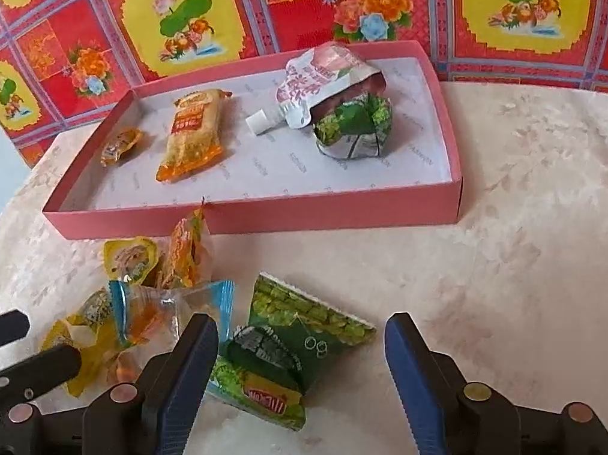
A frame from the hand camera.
Prompt: depth from camera for the pink box @ (273, 181)
Use millimeters.
Response: 233 millimeters

Prompt: Would you say the green snack packet @ (357, 130) is wider than 80 millimeters? (Y/N)
Response: N

Prompt: Need depth of the green snack pack @ (264, 371) from the camera. Use millimeters.
Response: 126 millimeters

